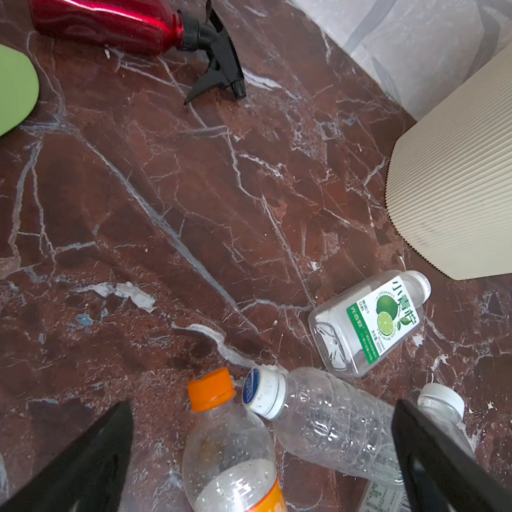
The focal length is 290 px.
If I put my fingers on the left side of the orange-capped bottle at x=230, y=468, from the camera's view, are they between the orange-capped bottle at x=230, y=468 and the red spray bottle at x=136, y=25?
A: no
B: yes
B
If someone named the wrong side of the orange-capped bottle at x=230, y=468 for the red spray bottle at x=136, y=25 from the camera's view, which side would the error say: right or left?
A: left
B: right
B
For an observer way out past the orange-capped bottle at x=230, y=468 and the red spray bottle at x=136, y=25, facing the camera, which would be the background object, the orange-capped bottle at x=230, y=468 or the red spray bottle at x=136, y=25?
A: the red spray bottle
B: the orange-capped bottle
B
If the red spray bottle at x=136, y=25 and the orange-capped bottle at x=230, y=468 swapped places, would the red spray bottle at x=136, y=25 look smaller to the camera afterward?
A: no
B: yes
A
